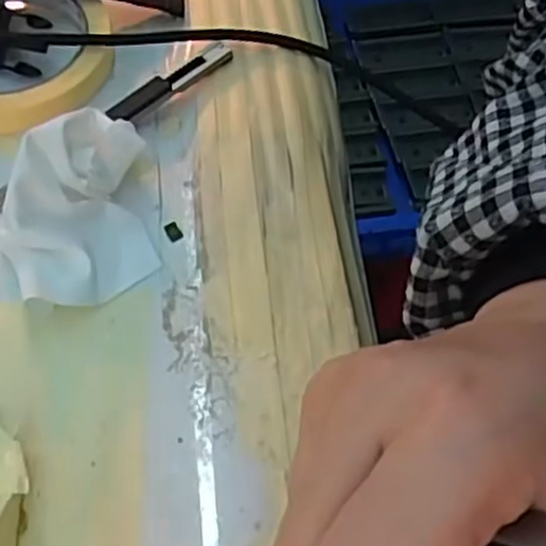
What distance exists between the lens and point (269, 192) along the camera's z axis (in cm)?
32.8

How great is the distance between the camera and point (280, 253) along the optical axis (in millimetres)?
315

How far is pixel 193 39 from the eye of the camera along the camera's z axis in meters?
0.365

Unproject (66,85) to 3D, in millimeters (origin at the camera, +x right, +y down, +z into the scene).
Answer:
(-94, -86, 346)

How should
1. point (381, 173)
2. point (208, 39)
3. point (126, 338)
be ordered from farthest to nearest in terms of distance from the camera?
1. point (381, 173)
2. point (208, 39)
3. point (126, 338)

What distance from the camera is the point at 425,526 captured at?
13.5 cm

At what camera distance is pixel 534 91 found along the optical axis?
0.297 metres

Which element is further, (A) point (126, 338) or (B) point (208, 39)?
(B) point (208, 39)

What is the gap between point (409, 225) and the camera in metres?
0.612

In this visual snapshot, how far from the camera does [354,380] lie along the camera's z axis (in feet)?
0.536

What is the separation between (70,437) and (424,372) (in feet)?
0.522

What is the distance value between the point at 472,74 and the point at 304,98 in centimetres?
48.0

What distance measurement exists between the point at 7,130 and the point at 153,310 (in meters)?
0.117

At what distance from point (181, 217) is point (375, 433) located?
0.626 feet

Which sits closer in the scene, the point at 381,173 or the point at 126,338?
the point at 126,338

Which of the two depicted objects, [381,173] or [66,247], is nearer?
[66,247]

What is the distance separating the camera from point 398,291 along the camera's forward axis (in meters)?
0.680

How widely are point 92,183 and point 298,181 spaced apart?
0.284 feet

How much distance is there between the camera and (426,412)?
0.143m

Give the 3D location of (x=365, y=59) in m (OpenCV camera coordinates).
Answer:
(0.097, -0.225, 0.803)

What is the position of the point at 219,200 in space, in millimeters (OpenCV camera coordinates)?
(-23, -31, 327)

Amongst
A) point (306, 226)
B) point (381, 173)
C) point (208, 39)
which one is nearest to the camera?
point (306, 226)
